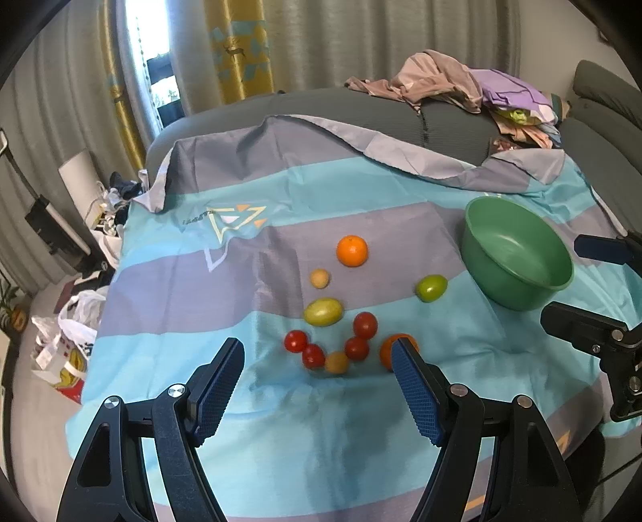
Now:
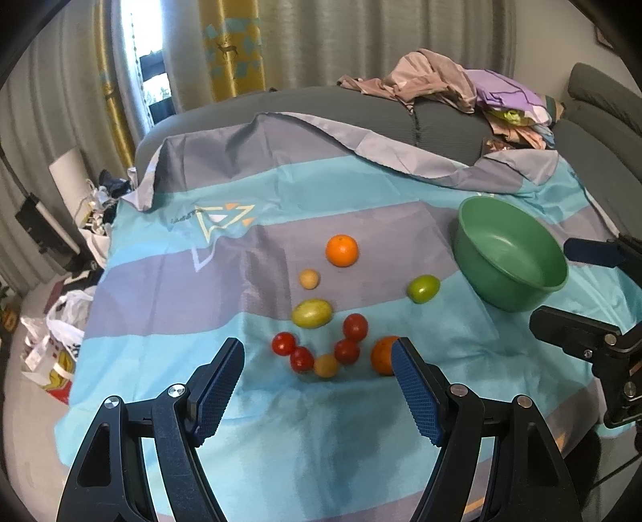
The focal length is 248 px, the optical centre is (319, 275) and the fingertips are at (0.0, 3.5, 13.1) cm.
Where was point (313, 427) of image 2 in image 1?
[324, 422]
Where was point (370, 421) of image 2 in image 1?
[380, 417]
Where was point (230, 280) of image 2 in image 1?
[244, 280]
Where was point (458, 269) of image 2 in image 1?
[465, 269]
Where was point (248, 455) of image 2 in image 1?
[261, 448]
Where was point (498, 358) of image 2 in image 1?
[504, 356]
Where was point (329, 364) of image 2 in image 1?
[339, 361]
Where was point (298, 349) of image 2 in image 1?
[309, 346]
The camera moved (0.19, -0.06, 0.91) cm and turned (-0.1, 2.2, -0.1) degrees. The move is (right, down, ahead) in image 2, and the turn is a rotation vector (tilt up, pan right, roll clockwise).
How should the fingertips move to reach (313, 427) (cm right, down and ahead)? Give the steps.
In image 1: (324, 422)
Lens distortion: too large to triangulate
Estimated depth ≈ 19.7 cm
Right of the camera ≈ -0.6 cm
Down from the camera ≈ 14.0 cm
From the fingertips = (right, down, depth) - fingertips = (-0.6, 14.0, 19.7) - (0.0, 3.5, 13.1) = (-0.6, 10.5, 6.6) cm
Is that point where the fingertips would close? no
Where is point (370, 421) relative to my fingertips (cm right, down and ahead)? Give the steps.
In image 1: (380, 417)
Lens distortion: too large to triangulate
Estimated depth ≈ 19.7 cm
Right of the camera ≈ 4.7 cm
Down from the camera ≈ 13.5 cm
From the fingertips = (right, down, depth) - fingertips = (4.7, 13.5, 19.7) - (0.0, 3.5, 13.1) = (4.7, 10.0, 6.6) cm
Is that point where the fingertips would close? no
